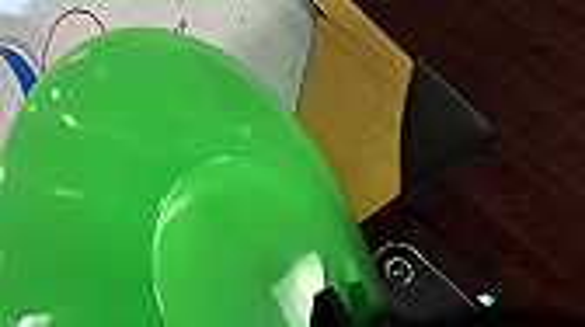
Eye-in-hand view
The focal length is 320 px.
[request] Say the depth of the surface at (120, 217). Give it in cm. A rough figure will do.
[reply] about 19cm
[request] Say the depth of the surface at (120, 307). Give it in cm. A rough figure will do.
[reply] about 18cm
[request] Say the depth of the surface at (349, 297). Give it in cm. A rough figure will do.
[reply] about 10cm
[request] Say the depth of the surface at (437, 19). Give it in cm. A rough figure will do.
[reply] about 81cm
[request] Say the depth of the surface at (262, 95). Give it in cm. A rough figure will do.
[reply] about 12cm
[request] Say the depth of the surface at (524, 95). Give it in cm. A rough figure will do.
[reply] about 75cm
